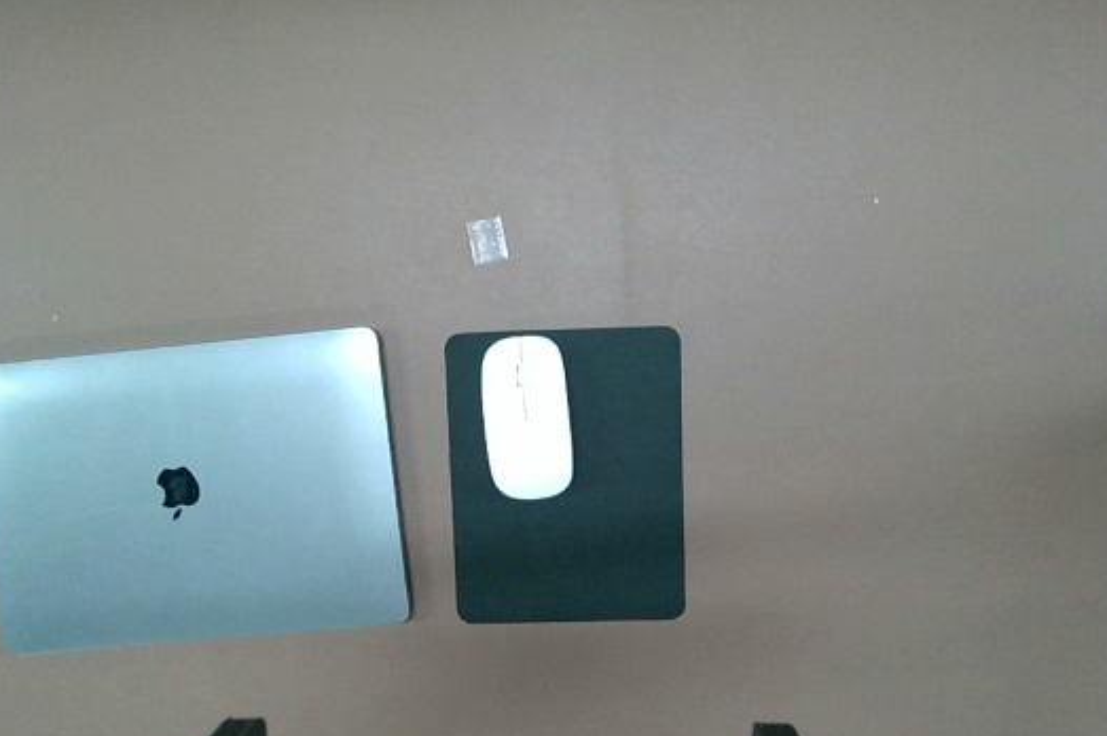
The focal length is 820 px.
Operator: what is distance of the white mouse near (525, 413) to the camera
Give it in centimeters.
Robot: Depth: 56 cm.
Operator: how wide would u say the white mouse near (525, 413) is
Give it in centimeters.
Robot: Around 6 cm, I'd say.
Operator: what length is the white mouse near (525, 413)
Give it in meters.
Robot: Around 0.11 m, longest side.
